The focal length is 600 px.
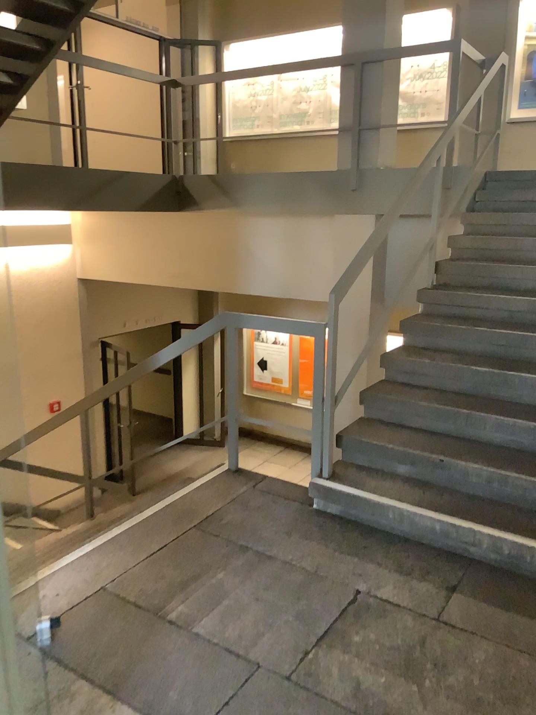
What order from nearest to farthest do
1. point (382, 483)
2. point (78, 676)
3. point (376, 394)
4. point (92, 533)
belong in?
point (78, 676)
point (92, 533)
point (382, 483)
point (376, 394)

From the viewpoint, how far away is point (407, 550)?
2658 millimetres

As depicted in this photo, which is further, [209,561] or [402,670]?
[209,561]

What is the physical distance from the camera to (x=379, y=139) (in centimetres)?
488

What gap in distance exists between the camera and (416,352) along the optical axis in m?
3.62

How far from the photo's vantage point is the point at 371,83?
4.82 m

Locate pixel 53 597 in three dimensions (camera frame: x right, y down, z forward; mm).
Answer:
(-822, 952, 2297)

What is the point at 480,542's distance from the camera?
8.42 feet

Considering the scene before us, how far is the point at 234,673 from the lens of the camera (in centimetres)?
195

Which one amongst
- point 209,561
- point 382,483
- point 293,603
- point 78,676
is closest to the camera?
point 78,676

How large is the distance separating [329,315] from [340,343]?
0.20 metres

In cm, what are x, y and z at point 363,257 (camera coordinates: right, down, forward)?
(50, -48, 309)

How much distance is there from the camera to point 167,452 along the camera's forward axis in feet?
11.8

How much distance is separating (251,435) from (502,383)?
143 cm

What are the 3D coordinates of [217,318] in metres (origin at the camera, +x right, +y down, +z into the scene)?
(-0.28, -0.18, 3.37)

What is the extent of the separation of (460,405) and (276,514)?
115cm

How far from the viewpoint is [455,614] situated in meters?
2.23

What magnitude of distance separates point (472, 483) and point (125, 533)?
1639 mm

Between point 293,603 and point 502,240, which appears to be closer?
point 293,603

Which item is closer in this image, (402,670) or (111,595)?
(402,670)

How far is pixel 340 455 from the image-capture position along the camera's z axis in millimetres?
3152

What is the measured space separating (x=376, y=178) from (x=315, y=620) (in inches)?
146

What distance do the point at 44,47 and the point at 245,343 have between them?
87.8 inches
